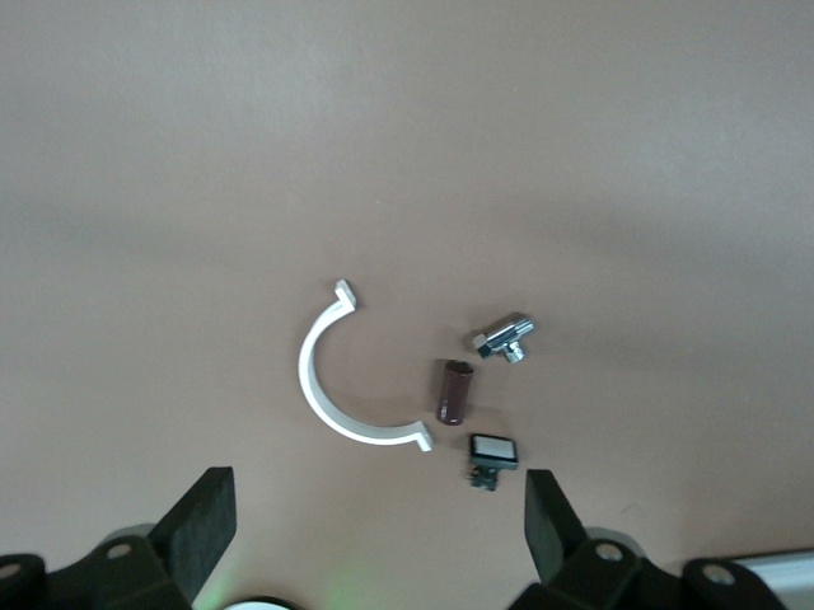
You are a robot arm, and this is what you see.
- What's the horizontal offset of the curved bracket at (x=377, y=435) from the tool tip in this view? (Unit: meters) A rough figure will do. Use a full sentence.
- Lining my fingers up with the curved bracket at (x=377, y=435) takes a sideways move of 0.03 m to the left.
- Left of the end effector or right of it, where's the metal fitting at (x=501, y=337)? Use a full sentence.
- With respect to the fingers, the metal fitting at (x=501, y=337) is located on the right.
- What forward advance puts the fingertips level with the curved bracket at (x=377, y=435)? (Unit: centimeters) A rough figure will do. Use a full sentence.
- The approach depth from the fingertips to the curved bracket at (x=377, y=435) is about 35 cm.
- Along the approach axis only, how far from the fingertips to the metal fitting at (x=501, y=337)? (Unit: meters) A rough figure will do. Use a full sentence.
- Projected onto the approach axis, the distance from the fingertips to the metal fitting at (x=501, y=337) comes to 0.31 m.
